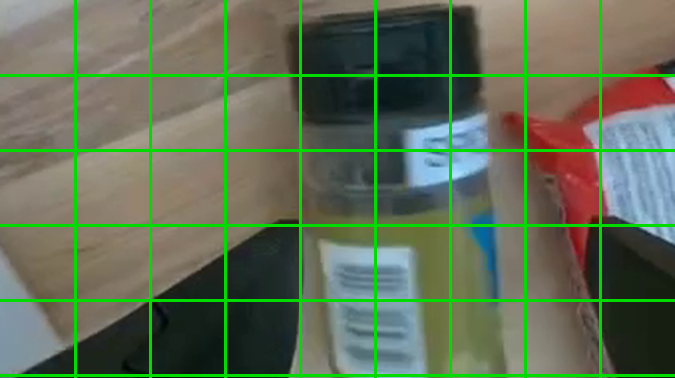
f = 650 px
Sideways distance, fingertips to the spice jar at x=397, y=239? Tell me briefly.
About 10 millimetres left.
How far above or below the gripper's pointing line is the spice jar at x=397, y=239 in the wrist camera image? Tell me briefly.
Roughly 10 millimetres down.
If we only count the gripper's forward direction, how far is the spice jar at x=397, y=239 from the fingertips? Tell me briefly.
Around 16 millimetres forward.
